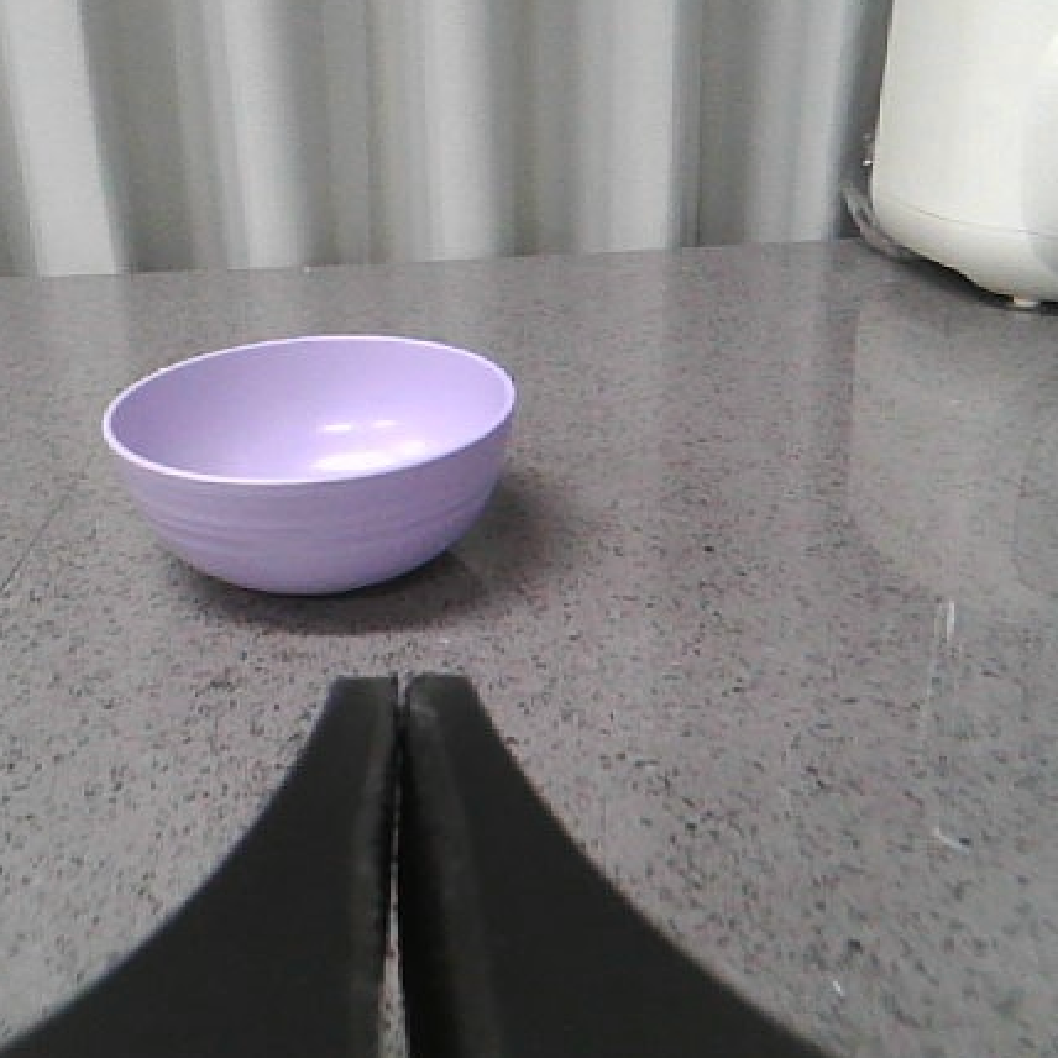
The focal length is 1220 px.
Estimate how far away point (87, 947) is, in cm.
26.1
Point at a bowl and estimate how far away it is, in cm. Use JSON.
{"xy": [320, 498], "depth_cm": 33.6}
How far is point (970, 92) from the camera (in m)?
0.607
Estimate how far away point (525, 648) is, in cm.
35.7
